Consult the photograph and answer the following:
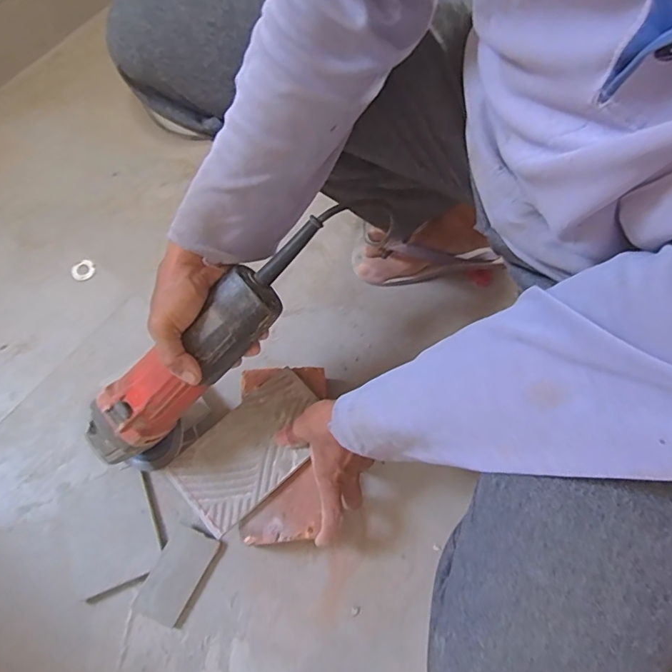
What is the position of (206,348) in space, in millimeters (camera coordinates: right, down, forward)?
(-109, 11, 415)

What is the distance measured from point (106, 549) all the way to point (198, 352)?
0.276 meters

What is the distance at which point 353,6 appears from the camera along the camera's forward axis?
309 millimetres

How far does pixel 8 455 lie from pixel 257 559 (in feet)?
1.035

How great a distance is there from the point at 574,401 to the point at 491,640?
5.53 inches

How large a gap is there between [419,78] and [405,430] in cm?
28.5

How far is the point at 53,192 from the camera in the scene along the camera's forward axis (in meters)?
0.706

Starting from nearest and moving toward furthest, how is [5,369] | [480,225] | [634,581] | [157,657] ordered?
[634,581], [480,225], [157,657], [5,369]

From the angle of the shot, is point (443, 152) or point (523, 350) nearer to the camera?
point (523, 350)

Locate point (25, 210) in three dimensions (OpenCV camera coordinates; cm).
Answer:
(-43.3, -17.5, 69.5)

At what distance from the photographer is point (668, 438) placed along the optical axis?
0.689 ft

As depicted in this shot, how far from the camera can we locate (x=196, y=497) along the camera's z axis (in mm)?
499

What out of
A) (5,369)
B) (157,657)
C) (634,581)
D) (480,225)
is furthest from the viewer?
(5,369)

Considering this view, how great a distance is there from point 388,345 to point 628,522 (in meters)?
0.385

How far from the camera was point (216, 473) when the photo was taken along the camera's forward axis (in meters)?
0.506

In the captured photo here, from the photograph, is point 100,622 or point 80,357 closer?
point 100,622

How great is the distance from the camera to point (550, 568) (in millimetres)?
265

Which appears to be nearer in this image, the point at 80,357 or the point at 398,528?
the point at 398,528

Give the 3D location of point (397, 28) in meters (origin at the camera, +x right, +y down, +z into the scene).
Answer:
(0.041, -0.204, 0.333)

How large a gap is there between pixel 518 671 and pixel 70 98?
2.956 feet

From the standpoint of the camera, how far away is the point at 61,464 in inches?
22.20

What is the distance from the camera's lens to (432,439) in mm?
370

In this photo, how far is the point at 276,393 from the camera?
54.0cm
